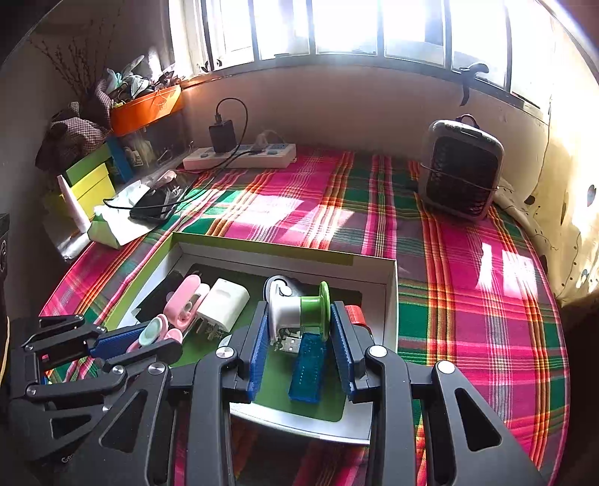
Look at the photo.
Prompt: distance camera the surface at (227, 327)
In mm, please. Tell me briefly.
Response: 179 millimeters, roughly.

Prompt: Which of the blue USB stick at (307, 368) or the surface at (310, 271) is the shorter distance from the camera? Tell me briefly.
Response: Should be the blue USB stick at (307, 368).

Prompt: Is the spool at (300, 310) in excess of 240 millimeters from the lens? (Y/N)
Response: N

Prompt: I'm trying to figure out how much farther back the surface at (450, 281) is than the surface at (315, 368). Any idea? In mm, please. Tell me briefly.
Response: About 58 millimeters.

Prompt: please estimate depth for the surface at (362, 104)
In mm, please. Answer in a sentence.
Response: It's roughly 389 millimeters from the lens.

